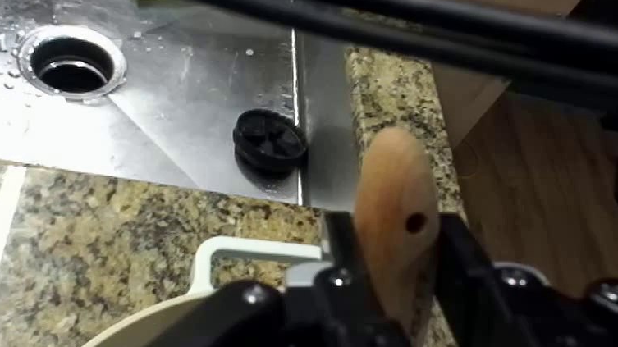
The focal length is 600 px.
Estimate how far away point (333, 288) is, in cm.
12.8
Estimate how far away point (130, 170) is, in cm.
63.6
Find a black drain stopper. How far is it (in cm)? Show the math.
Position in the image: (268, 138)
Opposite edges: (235, 125), (303, 159)
Size in pixels = sqrt((303 - 235)**2 + (159 - 125)**2) = 76 px
True size ~ 8.6 cm
Depth = focal length * true size / size in pixels = 600 * 8.6 / 76 = 67.9 cm
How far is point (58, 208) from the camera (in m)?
0.407
